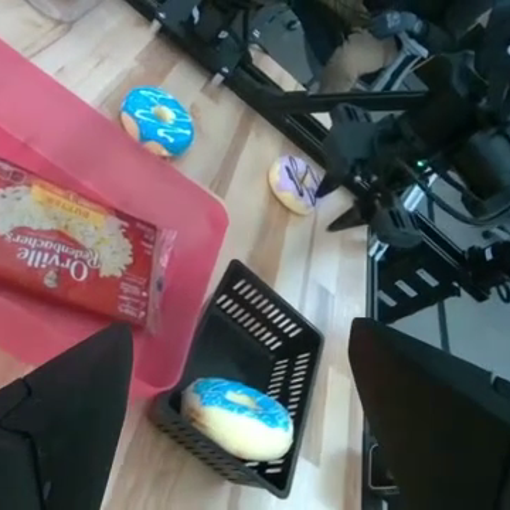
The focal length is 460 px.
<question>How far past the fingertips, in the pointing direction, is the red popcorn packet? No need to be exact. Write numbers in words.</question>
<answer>twenty-two centimetres</answer>
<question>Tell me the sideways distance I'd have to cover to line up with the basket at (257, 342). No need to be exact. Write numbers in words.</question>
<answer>right four centimetres</answer>
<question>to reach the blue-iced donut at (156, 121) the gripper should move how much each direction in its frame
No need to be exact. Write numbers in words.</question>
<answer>left six centimetres, up three centimetres and forward forty centimetres</answer>
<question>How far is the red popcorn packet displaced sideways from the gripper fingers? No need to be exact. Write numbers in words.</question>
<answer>left fifteen centimetres</answer>
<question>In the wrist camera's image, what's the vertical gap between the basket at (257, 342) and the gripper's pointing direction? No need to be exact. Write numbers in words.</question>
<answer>down seventeen centimetres</answer>
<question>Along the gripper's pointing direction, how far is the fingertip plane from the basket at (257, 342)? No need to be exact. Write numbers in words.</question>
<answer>twenty-nine centimetres</answer>
